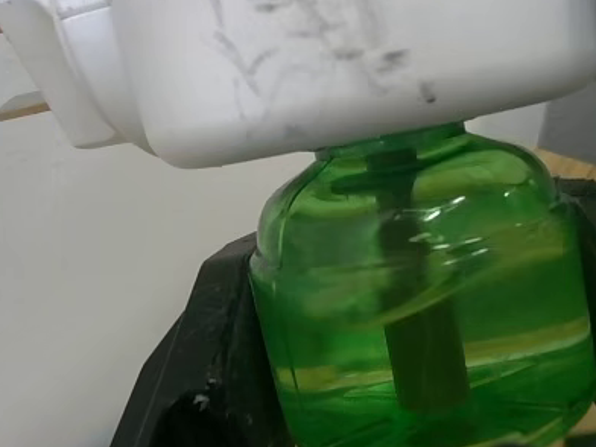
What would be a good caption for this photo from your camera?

A close-up of a translucent green container of liquid beneath a scuffed white plastic part.

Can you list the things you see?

I see a translucent green container with liquid and a dark stick inside, a smudged white plastic piece, black gripper parts and a pale surface behind them.

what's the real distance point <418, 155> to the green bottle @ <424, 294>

1.6 cm

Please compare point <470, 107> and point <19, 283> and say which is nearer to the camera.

point <470, 107>

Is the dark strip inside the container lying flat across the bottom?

No, the dark strip runs upright down the middle of the container.

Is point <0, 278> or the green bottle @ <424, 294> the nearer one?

the green bottle @ <424, 294>

